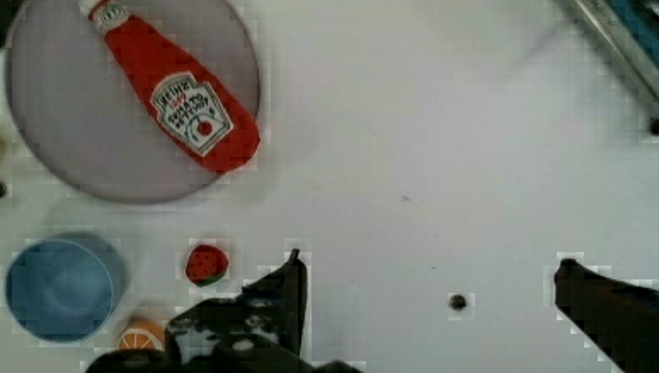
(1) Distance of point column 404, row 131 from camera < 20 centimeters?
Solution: no
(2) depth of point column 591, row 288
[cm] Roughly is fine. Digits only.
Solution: 15
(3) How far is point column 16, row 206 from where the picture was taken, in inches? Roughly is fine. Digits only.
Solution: 21
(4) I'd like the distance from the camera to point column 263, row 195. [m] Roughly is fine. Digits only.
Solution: 0.55
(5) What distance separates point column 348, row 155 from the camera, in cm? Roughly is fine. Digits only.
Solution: 56
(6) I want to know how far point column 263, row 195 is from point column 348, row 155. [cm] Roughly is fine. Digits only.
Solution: 10
